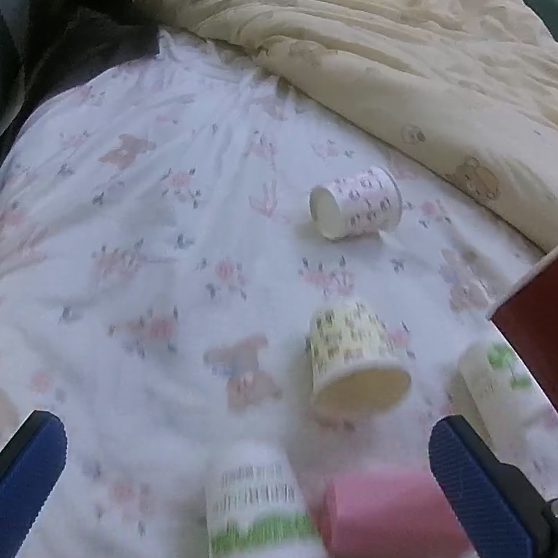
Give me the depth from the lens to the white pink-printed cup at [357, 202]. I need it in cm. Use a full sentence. The white pink-printed cup at [357, 202] sits 37.4 cm from the camera.
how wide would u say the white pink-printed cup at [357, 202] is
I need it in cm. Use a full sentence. To grasp the white pink-printed cup at [357, 202], the gripper must open about 5.6 cm.
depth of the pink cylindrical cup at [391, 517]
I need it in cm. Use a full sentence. From where the picture was taken, the pink cylindrical cup at [391, 517] is about 21.3 cm away.
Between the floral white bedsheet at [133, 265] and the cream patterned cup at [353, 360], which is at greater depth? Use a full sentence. Between the floral white bedsheet at [133, 265] and the cream patterned cup at [353, 360], the greater distance from the camera belongs to the floral white bedsheet.
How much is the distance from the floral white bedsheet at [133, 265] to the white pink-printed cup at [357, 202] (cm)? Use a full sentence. The straight-line distance between the floral white bedsheet at [133, 265] and the white pink-printed cup at [357, 202] is 20.6 cm.
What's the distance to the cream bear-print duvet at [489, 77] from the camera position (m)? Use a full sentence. The distance between the lens and the cream bear-print duvet at [489, 77] is 0.569 m.
